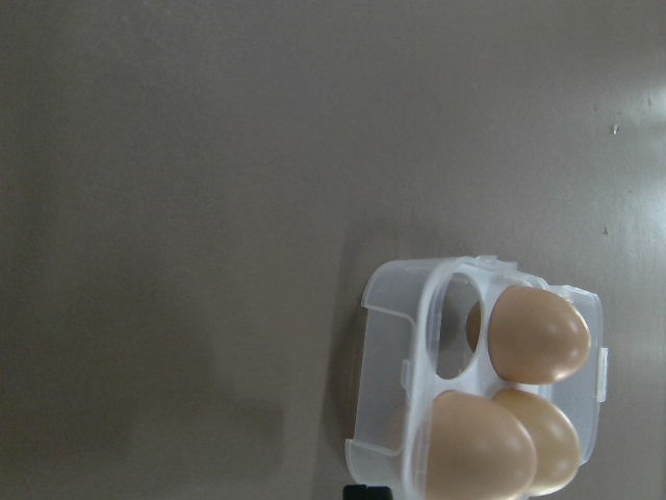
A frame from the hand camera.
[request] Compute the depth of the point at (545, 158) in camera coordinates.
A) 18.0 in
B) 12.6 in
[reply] B
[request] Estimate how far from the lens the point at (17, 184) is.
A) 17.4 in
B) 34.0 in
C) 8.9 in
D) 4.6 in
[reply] D
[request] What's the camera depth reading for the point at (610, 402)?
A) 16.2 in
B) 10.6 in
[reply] A
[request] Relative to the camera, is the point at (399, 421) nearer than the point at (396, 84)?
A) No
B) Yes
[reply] B
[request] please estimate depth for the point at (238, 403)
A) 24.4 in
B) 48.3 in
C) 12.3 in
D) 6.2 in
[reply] D
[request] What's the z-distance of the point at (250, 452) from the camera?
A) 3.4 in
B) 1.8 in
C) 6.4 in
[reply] C
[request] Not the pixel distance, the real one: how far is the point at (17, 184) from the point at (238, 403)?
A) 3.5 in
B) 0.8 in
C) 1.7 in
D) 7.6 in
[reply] A
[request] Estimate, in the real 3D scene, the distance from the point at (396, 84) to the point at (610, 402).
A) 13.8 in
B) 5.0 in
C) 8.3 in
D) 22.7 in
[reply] A
